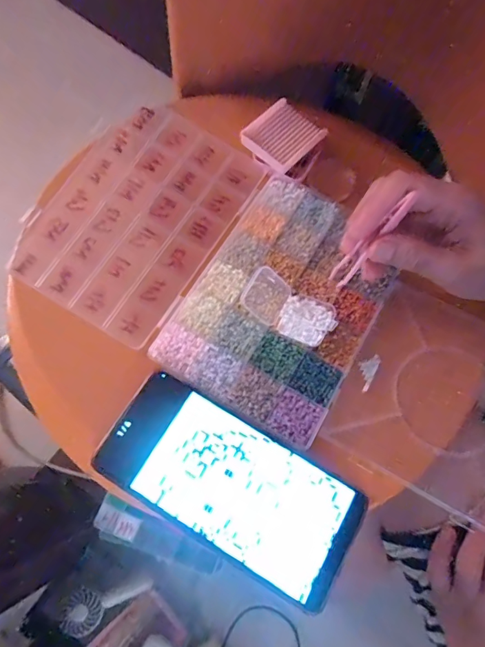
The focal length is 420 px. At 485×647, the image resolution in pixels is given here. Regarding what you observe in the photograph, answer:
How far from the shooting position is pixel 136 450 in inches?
10.83

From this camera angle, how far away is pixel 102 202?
0.339m

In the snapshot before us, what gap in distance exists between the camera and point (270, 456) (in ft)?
0.907

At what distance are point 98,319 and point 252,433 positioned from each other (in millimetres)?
138

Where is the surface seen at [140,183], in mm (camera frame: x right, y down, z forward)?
(-84, -114, 345)

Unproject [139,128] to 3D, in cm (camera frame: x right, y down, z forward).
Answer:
(-8.6, -16.3, 35.2)

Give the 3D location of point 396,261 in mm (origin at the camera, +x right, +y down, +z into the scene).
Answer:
(97, -39, 265)

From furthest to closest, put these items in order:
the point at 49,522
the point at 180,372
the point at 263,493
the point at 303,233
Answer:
the point at 49,522, the point at 303,233, the point at 180,372, the point at 263,493

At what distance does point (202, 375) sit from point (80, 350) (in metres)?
0.089

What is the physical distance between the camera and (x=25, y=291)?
1.028 feet

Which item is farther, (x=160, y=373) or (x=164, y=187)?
(x=164, y=187)

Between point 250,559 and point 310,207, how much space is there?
26.0 centimetres

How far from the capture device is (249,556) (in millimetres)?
253

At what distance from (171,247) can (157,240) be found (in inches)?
0.50

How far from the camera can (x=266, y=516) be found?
0.263m

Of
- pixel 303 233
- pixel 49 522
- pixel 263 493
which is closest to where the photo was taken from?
pixel 263 493

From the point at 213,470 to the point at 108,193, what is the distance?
231 mm

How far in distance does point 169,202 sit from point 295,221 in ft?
0.337

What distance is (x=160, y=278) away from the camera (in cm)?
32.1

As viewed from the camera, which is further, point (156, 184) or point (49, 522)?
point (49, 522)

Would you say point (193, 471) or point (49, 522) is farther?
point (49, 522)

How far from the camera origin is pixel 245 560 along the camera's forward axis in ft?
0.827

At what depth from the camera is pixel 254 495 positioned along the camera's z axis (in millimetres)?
268
